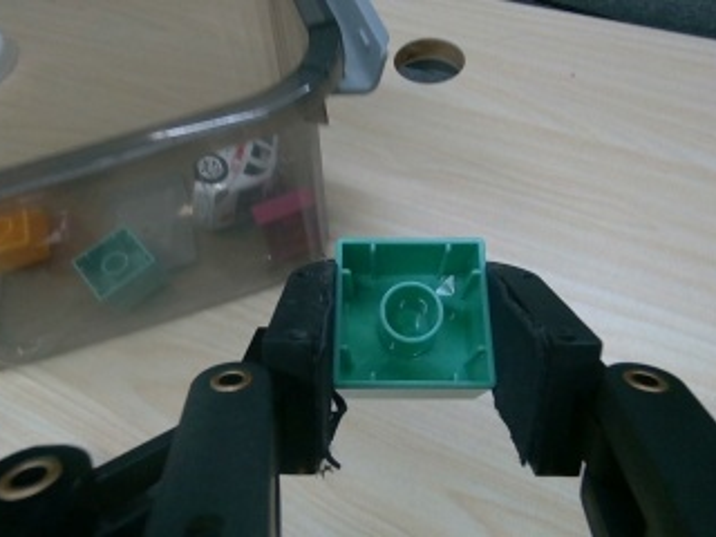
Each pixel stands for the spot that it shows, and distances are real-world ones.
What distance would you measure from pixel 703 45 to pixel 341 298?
1.205 ft

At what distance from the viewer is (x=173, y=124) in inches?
5.60

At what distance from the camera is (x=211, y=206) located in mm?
185

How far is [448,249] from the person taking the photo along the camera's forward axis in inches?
3.92

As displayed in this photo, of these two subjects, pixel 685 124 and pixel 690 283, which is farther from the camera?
pixel 685 124

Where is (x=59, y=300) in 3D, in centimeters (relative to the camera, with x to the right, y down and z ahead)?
(-12.6, 1.4, 20.8)

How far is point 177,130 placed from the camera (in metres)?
0.141

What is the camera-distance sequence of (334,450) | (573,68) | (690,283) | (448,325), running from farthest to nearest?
(573,68)
(690,283)
(334,450)
(448,325)

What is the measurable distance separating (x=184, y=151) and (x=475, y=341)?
0.100 meters

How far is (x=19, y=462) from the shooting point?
6.0 centimetres

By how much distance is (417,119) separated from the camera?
1.029 ft

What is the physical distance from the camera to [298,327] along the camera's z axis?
3.05 inches

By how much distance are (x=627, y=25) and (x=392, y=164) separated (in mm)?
210

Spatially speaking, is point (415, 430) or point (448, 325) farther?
point (415, 430)

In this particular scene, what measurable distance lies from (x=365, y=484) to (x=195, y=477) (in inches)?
6.78

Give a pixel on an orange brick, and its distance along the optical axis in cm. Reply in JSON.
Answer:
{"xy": [7, 238], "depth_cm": 16.4}

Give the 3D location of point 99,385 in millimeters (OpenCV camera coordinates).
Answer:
(-128, 58, 243)

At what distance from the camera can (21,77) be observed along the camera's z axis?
371 millimetres

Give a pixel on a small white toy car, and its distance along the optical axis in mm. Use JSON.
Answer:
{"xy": [229, 180], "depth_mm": 177}
